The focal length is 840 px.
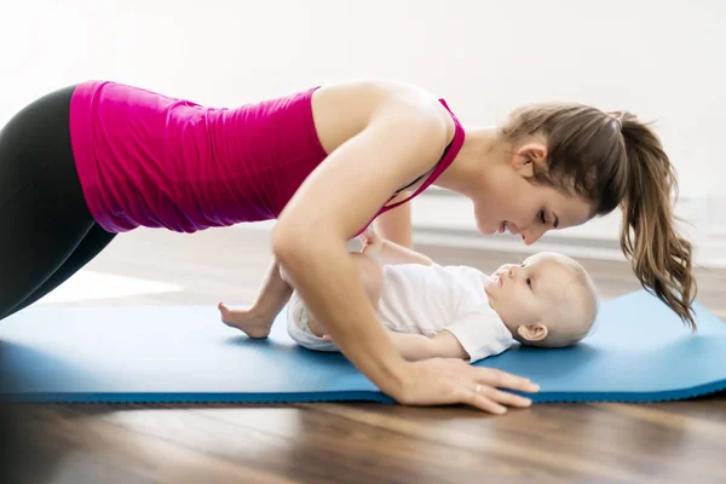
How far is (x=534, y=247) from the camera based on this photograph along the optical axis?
3.40m

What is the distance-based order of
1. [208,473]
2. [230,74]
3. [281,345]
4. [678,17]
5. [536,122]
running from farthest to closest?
[230,74], [678,17], [281,345], [536,122], [208,473]

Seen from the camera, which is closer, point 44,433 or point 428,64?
point 44,433

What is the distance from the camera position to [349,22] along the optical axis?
147 inches

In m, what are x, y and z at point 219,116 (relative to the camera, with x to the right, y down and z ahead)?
(-0.28, -0.24, 1.63)

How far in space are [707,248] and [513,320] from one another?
166cm

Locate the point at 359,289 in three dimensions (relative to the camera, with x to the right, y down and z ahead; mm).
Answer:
(-5, 72, 1275)

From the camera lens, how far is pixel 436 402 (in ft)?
4.76

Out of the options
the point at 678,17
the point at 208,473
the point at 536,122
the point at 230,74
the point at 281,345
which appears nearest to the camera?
the point at 208,473

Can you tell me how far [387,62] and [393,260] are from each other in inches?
72.3

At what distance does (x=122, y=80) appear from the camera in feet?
14.8

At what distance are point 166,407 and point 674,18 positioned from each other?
94.9 inches

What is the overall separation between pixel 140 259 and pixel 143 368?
1.77 metres

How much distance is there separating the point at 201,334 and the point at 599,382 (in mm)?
875

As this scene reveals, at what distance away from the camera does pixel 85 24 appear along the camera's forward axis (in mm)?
4613

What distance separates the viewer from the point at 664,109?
10.2 ft

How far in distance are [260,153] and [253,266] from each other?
1.60 meters

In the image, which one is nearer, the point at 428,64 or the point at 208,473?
the point at 208,473

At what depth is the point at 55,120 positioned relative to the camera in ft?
5.21

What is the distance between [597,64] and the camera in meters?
3.18

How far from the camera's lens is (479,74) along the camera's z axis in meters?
3.43

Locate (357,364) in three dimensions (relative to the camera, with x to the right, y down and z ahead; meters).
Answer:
(-0.01, 0.20, 1.36)
